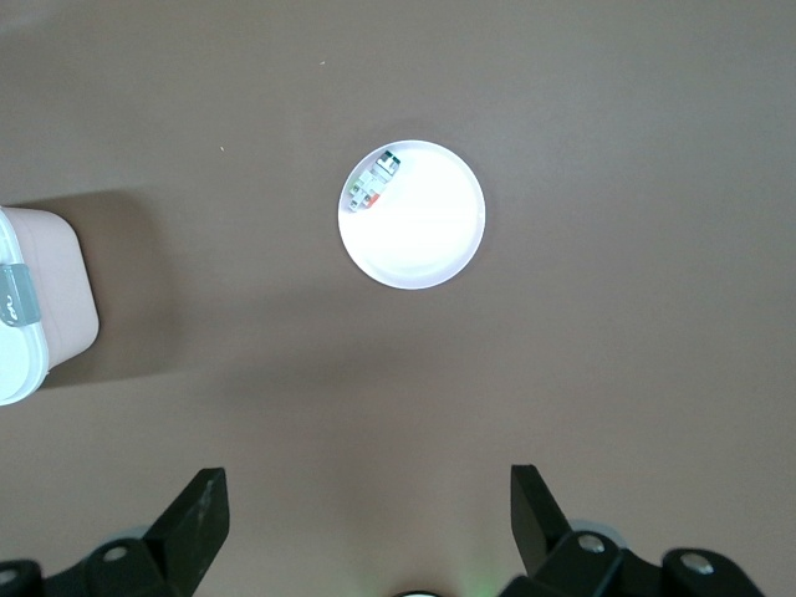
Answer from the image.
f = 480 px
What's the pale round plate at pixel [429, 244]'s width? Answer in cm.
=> Maybe 18.4 centimeters.
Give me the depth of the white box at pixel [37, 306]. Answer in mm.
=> Somewhere near 517 millimeters.
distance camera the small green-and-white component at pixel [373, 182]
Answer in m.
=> The depth is 0.579 meters.
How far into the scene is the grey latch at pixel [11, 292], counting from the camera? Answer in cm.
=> 49.9 centimeters.
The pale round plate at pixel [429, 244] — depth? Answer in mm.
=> Its depth is about 619 millimeters.
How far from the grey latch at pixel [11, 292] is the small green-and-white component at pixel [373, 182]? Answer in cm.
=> About 40.6 centimeters apart.
